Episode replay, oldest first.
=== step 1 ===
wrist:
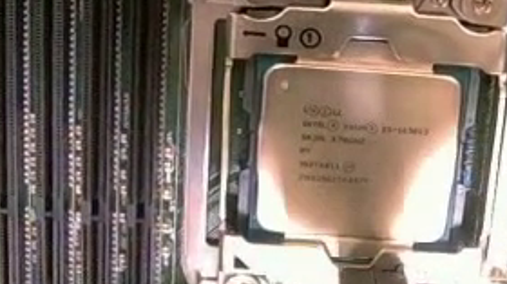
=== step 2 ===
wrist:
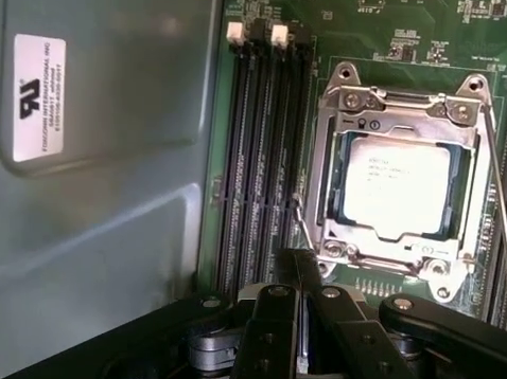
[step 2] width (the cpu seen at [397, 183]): 4.4 cm
